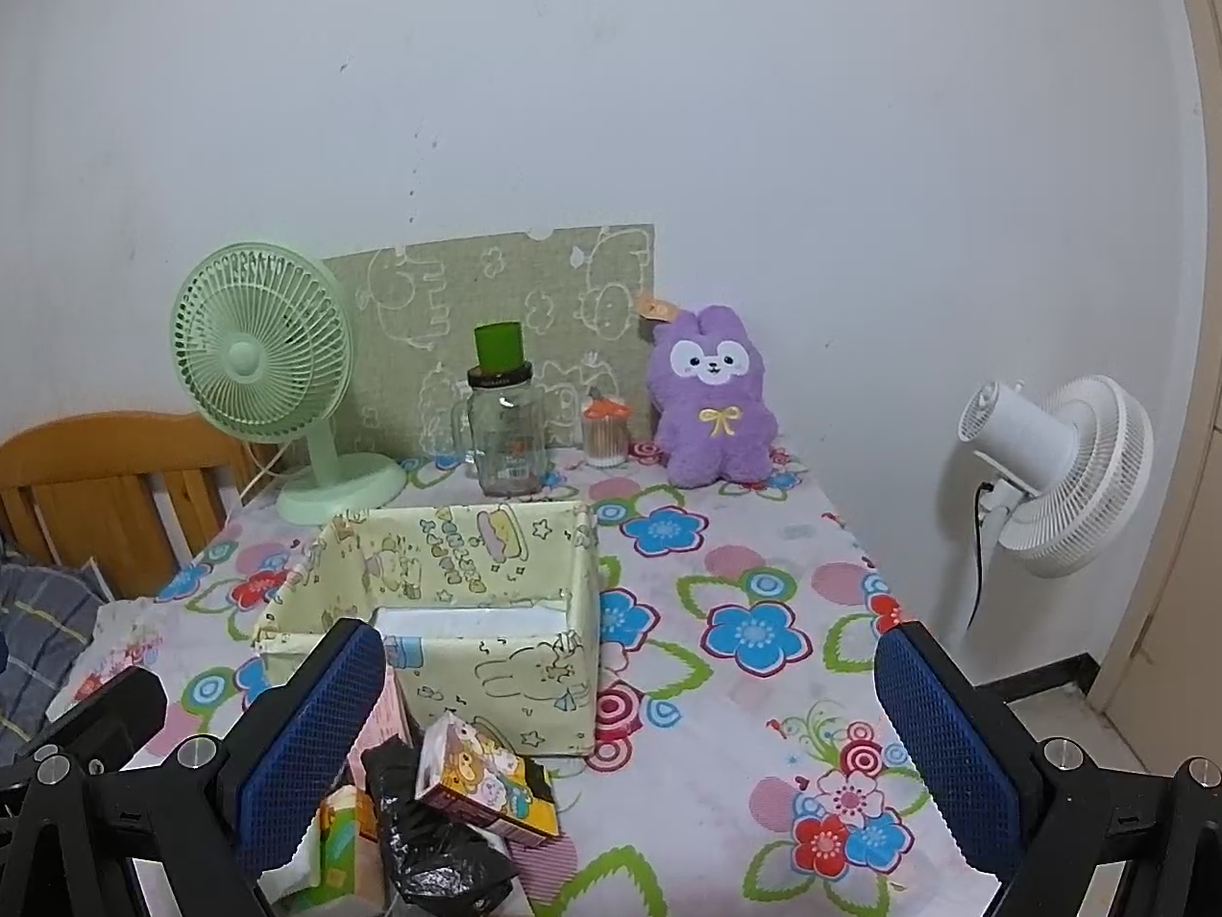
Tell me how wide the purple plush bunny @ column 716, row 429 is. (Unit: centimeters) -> about 12.3 cm
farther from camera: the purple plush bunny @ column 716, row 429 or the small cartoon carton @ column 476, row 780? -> the purple plush bunny
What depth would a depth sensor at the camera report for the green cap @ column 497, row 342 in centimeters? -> about 60.8 cm
